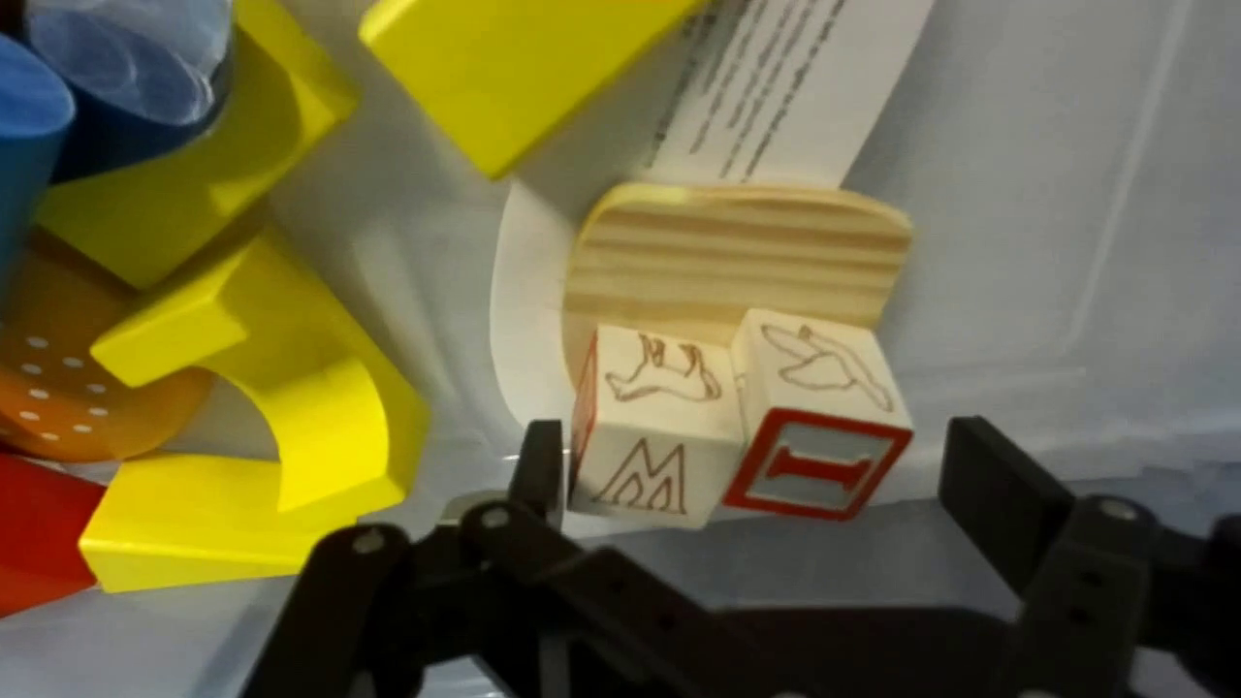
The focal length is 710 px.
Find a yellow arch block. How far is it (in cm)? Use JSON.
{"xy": [330, 416], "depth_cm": 16.0}
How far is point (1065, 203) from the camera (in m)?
0.16
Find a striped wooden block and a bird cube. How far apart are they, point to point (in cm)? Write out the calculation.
Striped wooden block: pixel (736, 253), depth ≈ 14.3 cm
Bird cube: pixel (818, 413), depth ≈ 13.0 cm
Offset across the image ≈ 3.4 cm
Depth offset = 14.3 - 13.0 = 1.3 cm
Distance = √(offset across the image² + depth offset²) = √(3.4² + 1.3²) = 3.6 cm
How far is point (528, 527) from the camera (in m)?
0.11
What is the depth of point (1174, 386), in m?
0.21
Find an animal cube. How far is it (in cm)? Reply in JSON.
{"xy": [658, 428], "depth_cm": 13.3}
